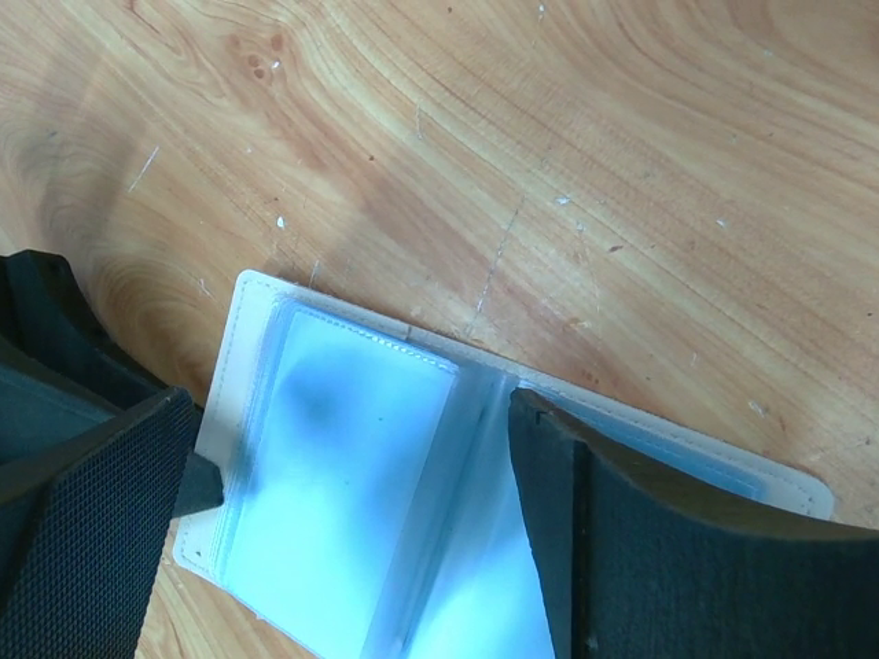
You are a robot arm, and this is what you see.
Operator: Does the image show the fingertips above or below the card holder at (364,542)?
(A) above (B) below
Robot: (A)
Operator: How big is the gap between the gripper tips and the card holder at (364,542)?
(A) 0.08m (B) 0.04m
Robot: (B)
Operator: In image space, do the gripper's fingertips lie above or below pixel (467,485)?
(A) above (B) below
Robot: (A)
